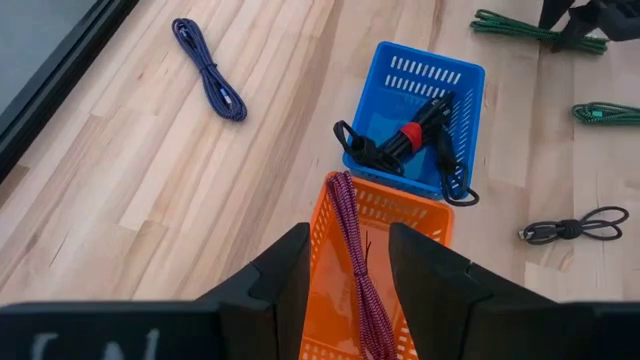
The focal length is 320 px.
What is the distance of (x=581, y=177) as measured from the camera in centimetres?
35.3

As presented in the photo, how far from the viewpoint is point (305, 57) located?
0.402 meters

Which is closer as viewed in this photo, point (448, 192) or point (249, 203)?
point (448, 192)

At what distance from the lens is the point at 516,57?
41.6 centimetres

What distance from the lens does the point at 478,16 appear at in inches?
16.77

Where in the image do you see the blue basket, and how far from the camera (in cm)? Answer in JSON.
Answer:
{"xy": [429, 61], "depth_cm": 34.3}

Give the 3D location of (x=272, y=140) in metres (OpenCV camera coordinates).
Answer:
(-0.055, -0.047, 0.356)

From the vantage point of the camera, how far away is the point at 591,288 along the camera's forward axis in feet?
1.012

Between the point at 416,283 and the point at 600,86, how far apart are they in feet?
1.579

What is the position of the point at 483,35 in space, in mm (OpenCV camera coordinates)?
(215, -197, 428)

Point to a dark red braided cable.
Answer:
(356,261)

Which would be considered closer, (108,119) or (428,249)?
(428,249)

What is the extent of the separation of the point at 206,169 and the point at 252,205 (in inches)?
2.54

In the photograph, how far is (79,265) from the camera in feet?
0.982

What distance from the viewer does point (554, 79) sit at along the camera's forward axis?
15.93 inches

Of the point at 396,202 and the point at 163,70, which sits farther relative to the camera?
the point at 163,70

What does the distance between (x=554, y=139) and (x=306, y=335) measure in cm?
34.8

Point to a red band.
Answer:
(413, 132)

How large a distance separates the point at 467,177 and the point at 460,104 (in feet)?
0.358

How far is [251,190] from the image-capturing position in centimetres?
33.3
